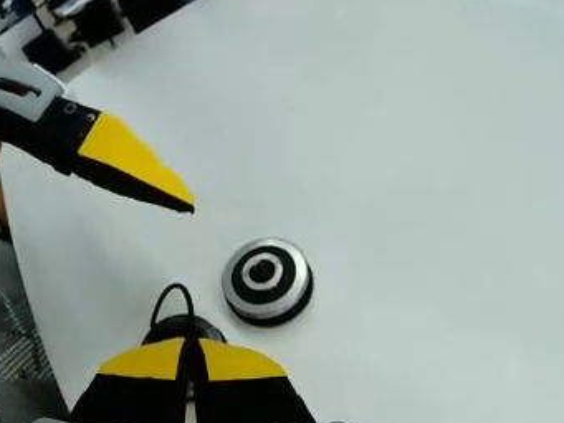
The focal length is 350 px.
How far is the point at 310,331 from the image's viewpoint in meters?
0.163

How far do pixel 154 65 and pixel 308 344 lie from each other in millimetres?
379

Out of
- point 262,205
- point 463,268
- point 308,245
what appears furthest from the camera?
point 262,205

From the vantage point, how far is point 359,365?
148 millimetres

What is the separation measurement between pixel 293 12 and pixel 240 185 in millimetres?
288

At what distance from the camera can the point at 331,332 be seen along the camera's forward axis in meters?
0.160

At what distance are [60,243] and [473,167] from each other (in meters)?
0.298

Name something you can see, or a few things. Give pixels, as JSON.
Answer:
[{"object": "ring", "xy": [161, 301]}]

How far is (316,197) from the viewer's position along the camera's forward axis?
0.694ft

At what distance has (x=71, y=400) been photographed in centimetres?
15.2

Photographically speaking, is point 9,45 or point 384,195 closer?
point 384,195

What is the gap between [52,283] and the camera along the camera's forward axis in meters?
0.208

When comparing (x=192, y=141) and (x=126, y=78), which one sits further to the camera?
(x=126, y=78)

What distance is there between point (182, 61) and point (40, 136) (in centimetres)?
30.6

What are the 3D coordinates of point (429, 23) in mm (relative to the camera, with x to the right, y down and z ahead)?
(168, -185, 311)

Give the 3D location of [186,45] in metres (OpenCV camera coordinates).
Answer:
(-0.118, -0.216, 0.407)

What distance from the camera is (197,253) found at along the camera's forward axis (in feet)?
0.668

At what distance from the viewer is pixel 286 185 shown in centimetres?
22.2
